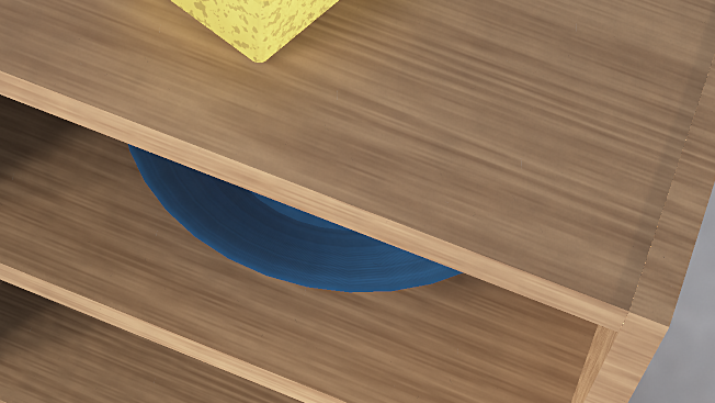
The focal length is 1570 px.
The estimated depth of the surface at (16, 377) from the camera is 773 mm.
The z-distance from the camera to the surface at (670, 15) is 595 mm.
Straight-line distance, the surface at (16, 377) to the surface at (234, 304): 171 mm.
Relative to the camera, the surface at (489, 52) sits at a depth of 575 mm.
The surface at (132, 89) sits 547 mm from the camera.
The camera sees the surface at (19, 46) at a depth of 552 mm.
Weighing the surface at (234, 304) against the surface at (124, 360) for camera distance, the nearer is the surface at (234, 304).
